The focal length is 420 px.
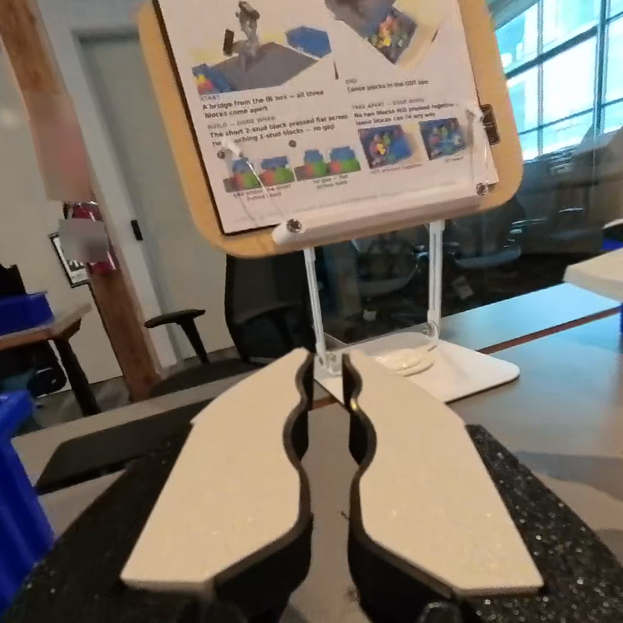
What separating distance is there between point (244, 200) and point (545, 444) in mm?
306

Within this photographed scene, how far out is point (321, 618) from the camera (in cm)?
17.0

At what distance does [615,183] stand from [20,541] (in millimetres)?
4631

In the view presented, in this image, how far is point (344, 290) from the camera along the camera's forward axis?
11.794 feet

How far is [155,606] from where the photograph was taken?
0.180 feet

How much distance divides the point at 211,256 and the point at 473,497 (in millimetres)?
3866

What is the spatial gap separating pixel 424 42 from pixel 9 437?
0.48 meters

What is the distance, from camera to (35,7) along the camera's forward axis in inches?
84.76

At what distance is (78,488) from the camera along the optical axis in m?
0.33

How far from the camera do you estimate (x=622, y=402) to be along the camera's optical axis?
0.984 feet

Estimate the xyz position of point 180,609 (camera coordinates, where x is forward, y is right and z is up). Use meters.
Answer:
(0.054, -0.019, -0.043)

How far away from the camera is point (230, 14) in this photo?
412 mm

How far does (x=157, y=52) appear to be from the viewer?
395 mm

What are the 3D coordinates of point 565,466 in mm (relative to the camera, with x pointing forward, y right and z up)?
(241, 158, -97)

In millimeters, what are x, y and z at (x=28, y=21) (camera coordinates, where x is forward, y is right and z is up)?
(2128, -1211, 1207)

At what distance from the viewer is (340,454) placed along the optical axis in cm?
30.8
